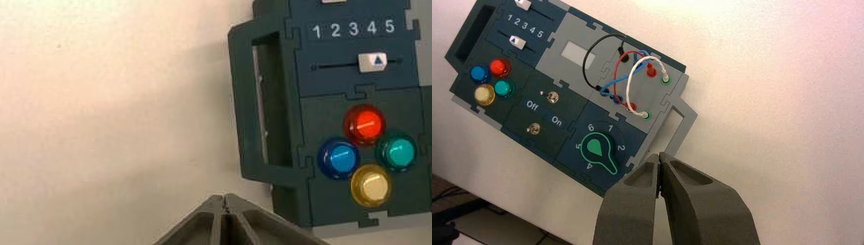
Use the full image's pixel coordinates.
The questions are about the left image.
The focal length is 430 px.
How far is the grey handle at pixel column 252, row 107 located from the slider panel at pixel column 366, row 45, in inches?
That's roughly 4.1 in.
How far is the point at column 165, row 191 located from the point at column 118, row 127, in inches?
That's roughly 3.0 in.
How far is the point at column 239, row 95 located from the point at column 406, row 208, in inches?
That's roughly 6.3 in.
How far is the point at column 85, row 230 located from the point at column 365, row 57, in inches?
That's roughly 11.1 in.
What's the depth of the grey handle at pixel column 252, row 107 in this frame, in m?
I'd say 0.328 m.
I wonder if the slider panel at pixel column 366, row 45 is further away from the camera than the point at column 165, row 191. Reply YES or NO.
NO
